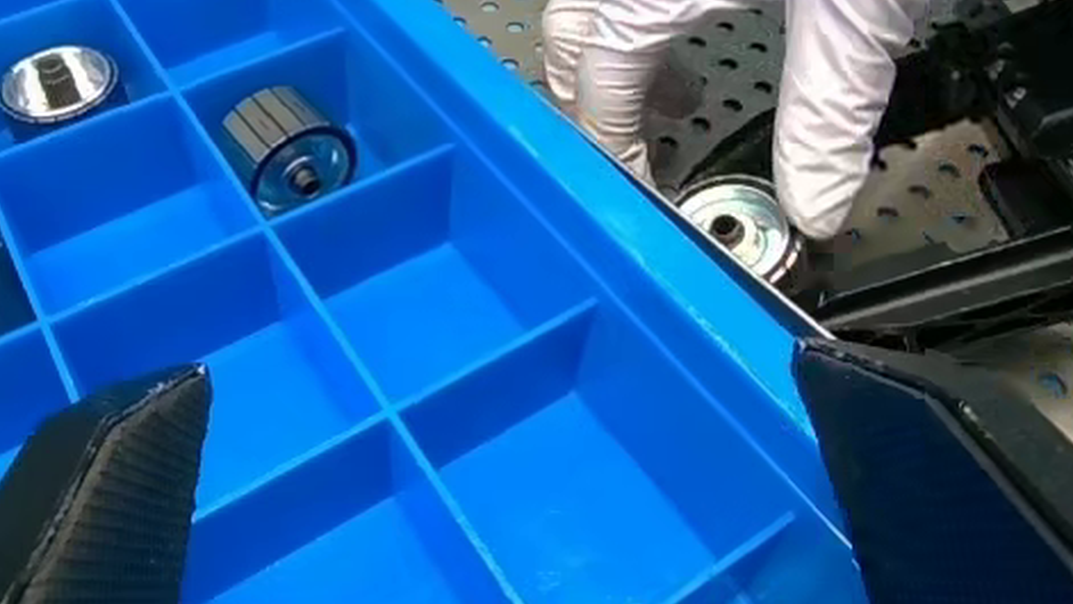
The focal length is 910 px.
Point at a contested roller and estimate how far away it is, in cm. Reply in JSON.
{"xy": [741, 215], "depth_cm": 23.5}
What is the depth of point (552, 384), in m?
0.201
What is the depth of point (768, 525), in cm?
16.3
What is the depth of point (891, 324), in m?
0.201
